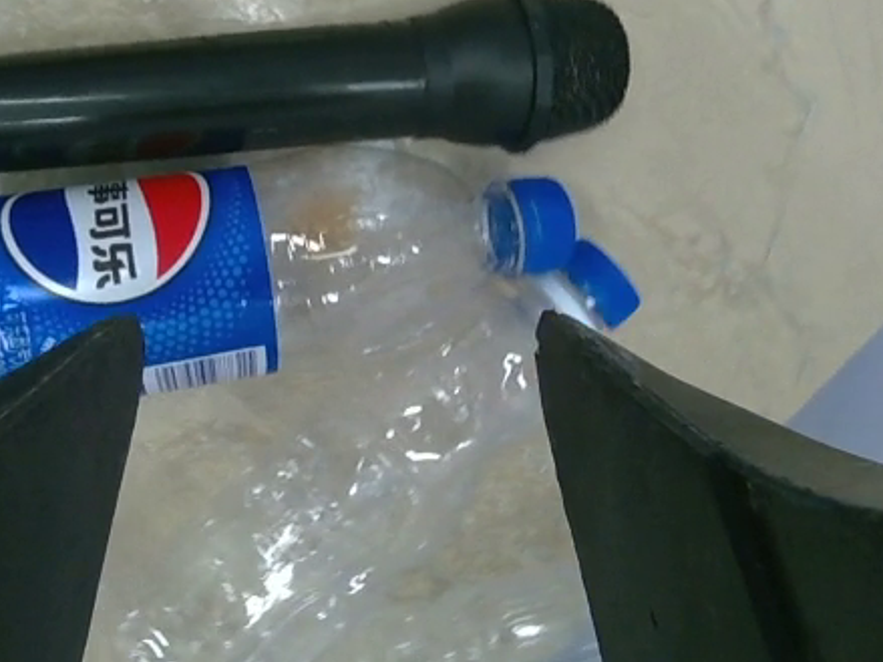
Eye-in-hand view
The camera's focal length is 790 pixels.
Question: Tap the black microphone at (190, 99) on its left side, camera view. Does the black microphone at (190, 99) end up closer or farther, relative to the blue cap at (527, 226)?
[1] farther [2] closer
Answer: [2] closer

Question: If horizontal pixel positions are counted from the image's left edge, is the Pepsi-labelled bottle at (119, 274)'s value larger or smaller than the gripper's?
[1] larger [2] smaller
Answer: [2] smaller

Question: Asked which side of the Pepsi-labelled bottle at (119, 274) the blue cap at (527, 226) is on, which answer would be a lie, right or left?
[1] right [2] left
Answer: [2] left

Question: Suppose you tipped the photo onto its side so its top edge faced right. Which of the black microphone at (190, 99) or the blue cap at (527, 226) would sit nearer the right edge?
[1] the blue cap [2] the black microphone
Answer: [2] the black microphone

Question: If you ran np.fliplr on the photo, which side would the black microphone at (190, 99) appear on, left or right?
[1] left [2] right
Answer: [2] right

